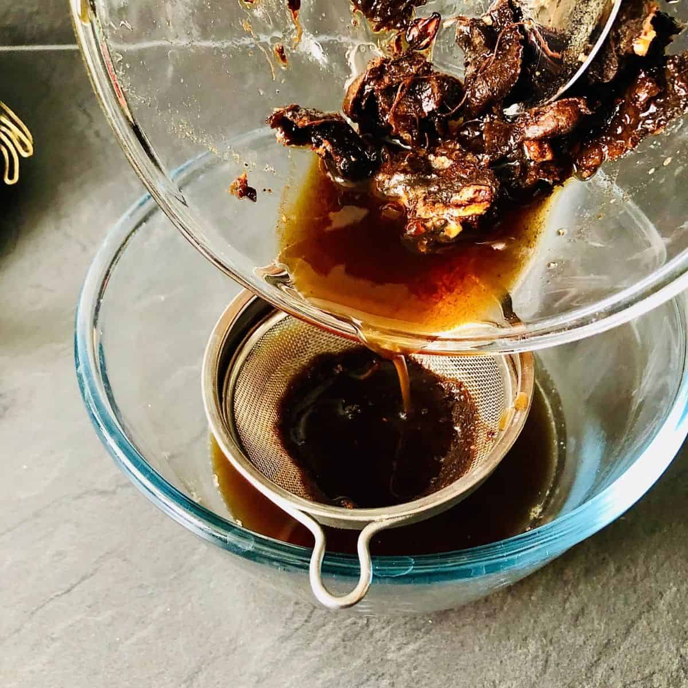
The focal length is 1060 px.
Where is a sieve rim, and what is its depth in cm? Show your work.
Position in the image: (290, 500)
Edge pixels: (202, 379), (488, 475)
Apparent size = √((488 − 202)² + (475 − 379)²) = 302 px
Actual size ≈ 12.6 cm
Distance from the camera = focal length × actual size / apparent size = 1060 × 12.6 / 302 = 44.2 cm
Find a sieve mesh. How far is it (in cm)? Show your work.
Position in the image: (296, 353)
Edge pixels: (223, 392), (512, 396)
Apparent size = √((512 − 223)² + (396 − 392)²) = 289 px
Actual size ≈ 13.1 cm
Distance from the camera = focal length × actual size / apparent size = 1060 × 13.1 / 289 = 48.0 cm
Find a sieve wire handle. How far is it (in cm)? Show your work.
Position in the image: (362, 559)
Edge pixels: (323, 603), (372, 520)
Apparent size = √((372 − 323)² + (603 − 520)²) = 96 px
Actual size ≈ 3.3 cm
Distance from the camera = focal length × actual size / apparent size = 1060 × 3.3 / 96 = 36.4 cm
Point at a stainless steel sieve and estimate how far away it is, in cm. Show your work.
Position in the image: (262, 457)
Edge pixels: (205, 391), (502, 457)
Apparent size = √((502 − 205)² + (457 − 391)²) = 304 px
Actual size ≈ 13.3 cm
Distance from the camera = focal length × actual size / apparent size = 1060 × 13.3 / 304 = 46.4 cm
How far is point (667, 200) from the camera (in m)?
0.372
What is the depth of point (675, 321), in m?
0.426
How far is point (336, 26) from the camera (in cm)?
38.4
